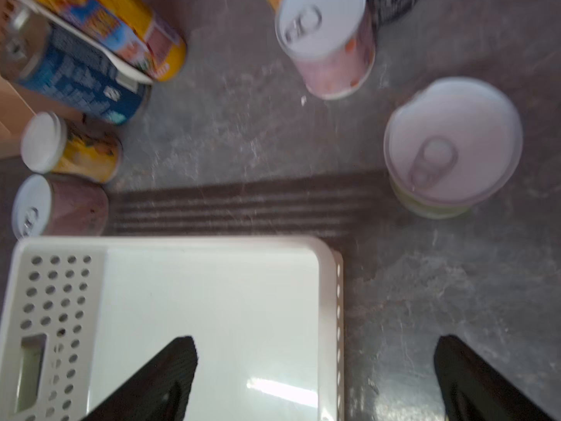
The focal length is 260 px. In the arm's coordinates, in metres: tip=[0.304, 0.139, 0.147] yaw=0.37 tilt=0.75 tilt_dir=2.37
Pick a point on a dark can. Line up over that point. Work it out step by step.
Dark can: at (48, 61)
Where the gripper would land: (370, 302)
Gap right in the picture ≈ -0.293 m
Gap up in the picture ≈ 0.212 m
Picture right, in the arm's axes = (cos(yaw), sin(yaw)) = (cos(0.37), sin(0.37)) = (0.932, 0.362)
Picture up, in the arm's axes = (-sin(yaw), cos(yaw)) = (-0.362, 0.932)
Move = gap right * picture right + gap up * picture up = -0.293 * (0.932, 0.362) + 0.212 * (-0.362, 0.932) = (-0.350, 0.092) m
New position = tip + move = (0.304, 0.139) + (-0.350, 0.092) = (-0.046, 0.231) m
Length of the move = sqrt((-0.350)^2 + 0.092^2) = 0.362 m
Lined up already (within 0.02 m)? 0.362 >= 0.02, so no
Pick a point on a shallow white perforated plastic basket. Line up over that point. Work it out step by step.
Shallow white perforated plastic basket: at (102, 298)
Where the gripper would land: (370, 302)
Gap right in the picture ≈ -0.328 m
Gap up in the picture ≈ -0.013 m
Picture right, in the arm's axes = (cos(yaw), sin(yaw)) = (cos(0.37), sin(0.37)) = (0.932, 0.362)
Picture up, in the arm's axes = (-sin(yaw), cos(yaw)) = (-0.362, 0.932)
Move = gap right * picture right + gap up * picture up = -0.328 * (0.932, 0.362) + (-0.013) * (-0.362, 0.932) = (-0.301, -0.131) m
New position = tip + move = (0.304, 0.139) + (-0.301, -0.131) = (0.003, 0.008) m
Length of the move = sqrt((-0.301)^2 + (-0.131)^2) = 0.328 m
Lined up already (within 0.02 m)? 0.328 >= 0.02, so no
